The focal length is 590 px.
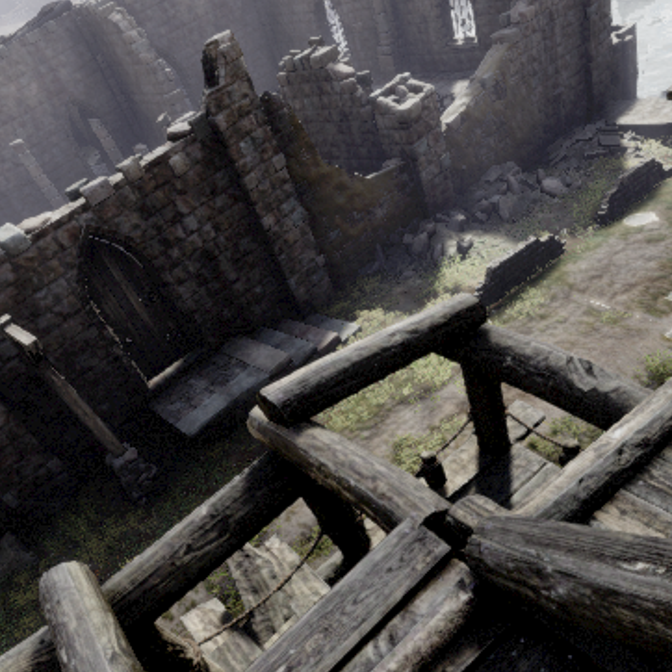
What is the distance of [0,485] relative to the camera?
13235 millimetres

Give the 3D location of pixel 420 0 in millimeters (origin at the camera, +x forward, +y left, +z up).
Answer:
(28110, -3754, 14086)

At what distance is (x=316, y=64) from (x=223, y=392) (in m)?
11.4

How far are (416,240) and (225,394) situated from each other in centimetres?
761

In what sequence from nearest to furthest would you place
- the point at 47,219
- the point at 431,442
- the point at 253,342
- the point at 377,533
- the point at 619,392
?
the point at 619,392, the point at 377,533, the point at 431,442, the point at 47,219, the point at 253,342

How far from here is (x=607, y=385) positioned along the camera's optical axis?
5104 mm

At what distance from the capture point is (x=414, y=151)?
18604mm

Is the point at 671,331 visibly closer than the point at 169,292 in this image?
Yes

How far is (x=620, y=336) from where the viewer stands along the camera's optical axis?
12591 millimetres

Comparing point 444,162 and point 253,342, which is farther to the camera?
point 444,162

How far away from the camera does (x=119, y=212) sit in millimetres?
13990

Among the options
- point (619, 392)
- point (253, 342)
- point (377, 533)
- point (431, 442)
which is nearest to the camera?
point (619, 392)

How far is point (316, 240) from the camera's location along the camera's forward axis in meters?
17.6

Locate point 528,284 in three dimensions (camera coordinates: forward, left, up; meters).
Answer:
(15.59, -5.02, 1.23)

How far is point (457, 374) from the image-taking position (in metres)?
13.2

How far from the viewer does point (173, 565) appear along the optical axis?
4954 millimetres

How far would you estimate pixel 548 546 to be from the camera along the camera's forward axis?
8.55 ft

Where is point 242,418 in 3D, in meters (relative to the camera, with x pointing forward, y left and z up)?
(14.55, 2.27, -2.10)

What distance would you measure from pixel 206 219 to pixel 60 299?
155 inches

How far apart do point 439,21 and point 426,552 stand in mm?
28721

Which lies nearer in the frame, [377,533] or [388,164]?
[377,533]

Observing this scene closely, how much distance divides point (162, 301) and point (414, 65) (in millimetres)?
20610

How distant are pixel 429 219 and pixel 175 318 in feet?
28.3
